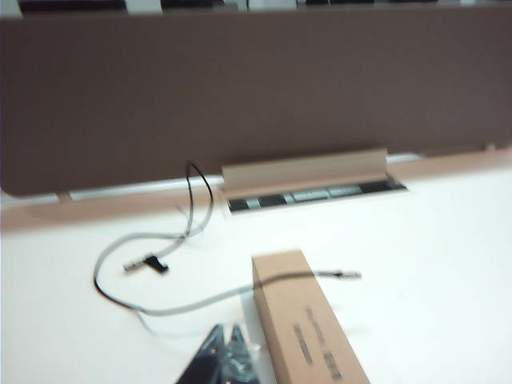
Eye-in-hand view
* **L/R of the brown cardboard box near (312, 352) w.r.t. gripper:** Right.
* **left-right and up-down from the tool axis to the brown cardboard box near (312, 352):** 5.3 centimeters right; 21.1 centimeters down.
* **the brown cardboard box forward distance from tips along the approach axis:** 15.8 centimeters.
